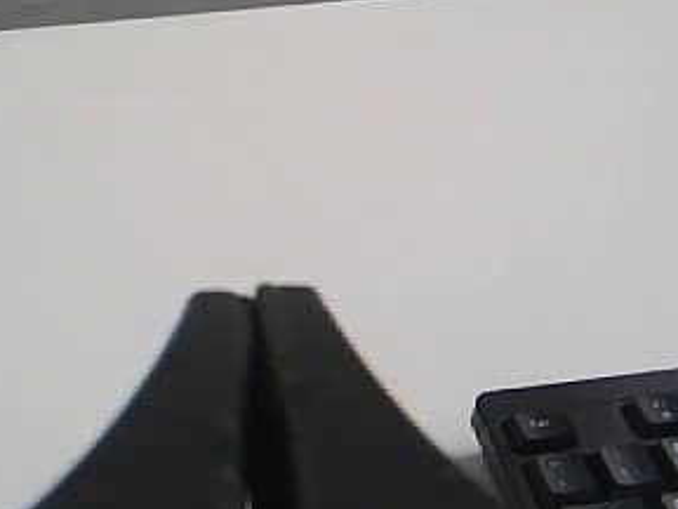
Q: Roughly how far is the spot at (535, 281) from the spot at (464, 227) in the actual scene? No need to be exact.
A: 4 cm
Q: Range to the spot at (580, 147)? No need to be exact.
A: 52 cm
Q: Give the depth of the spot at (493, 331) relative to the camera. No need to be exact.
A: 42 cm
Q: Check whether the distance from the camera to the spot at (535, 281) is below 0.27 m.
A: no
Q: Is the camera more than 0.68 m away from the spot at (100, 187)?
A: no
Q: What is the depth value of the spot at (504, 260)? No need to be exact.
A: 46 cm
